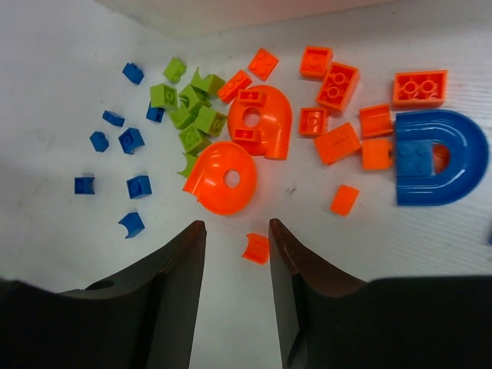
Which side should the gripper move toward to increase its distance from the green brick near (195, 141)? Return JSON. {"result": "right"}
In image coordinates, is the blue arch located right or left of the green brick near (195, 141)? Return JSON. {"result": "right"}
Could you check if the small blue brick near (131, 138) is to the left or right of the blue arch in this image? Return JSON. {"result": "left"}
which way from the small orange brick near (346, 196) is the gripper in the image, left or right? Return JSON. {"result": "left"}
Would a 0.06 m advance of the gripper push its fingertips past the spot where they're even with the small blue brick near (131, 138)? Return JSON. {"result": false}
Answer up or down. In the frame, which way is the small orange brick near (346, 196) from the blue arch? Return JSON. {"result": "down"}
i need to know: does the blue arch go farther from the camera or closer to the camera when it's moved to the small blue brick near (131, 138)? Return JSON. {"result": "farther"}
